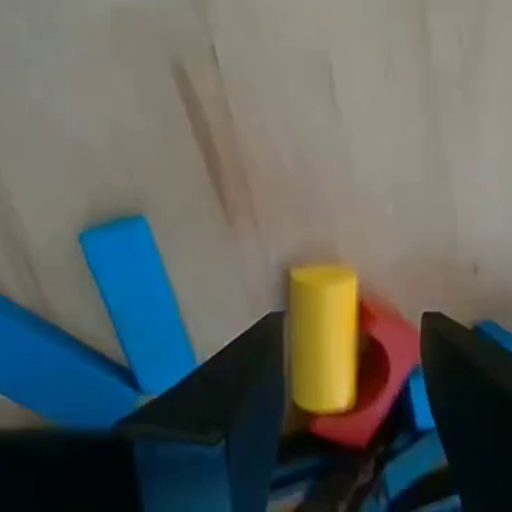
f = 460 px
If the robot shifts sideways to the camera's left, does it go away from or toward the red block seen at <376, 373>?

away from

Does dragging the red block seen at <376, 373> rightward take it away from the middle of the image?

yes

